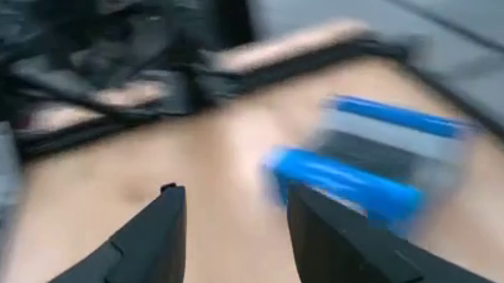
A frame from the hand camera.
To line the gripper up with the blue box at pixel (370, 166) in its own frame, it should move 7.5 inches right and 6.1 inches down.
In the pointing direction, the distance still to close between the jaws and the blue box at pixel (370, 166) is 14.1 inches.
